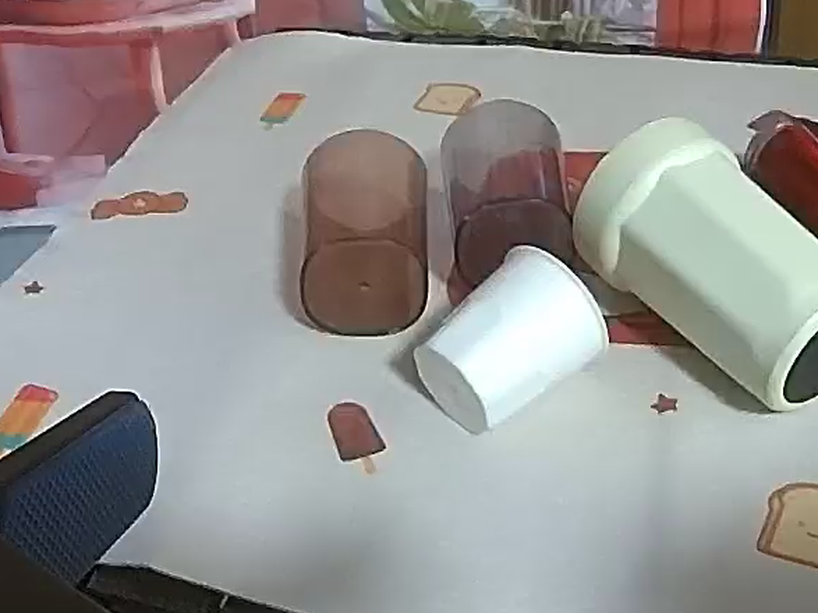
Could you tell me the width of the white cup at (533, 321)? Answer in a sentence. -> To grasp the white cup at (533, 321), the gripper must open about 2.2 inches.
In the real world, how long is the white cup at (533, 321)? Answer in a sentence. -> Taking its longest dimension, the white cup at (533, 321) measures about 3.3 inches.
